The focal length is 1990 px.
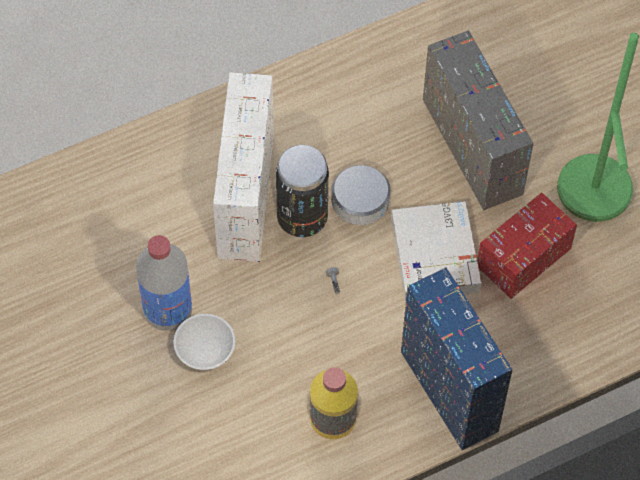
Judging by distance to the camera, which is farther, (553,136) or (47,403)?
(553,136)

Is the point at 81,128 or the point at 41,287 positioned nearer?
the point at 41,287

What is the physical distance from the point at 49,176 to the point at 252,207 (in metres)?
0.369

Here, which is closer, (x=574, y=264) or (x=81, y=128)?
(x=574, y=264)

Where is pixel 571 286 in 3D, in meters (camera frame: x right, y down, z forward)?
(0.356, 0.066, 2.811)

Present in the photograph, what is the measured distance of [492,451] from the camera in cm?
336.3

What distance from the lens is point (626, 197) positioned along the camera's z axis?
2864 millimetres

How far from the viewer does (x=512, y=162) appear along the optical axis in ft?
9.100

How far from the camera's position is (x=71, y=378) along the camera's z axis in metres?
2.739

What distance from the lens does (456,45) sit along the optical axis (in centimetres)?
282.6

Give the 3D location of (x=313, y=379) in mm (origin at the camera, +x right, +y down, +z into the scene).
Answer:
(-9, 185, 2639)

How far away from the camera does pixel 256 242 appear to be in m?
2.773

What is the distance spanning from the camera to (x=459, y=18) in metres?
3.025

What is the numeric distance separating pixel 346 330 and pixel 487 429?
0.822 ft

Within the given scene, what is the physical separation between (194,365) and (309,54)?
0.543m

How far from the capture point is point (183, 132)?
2.927 m

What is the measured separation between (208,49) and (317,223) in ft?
3.303
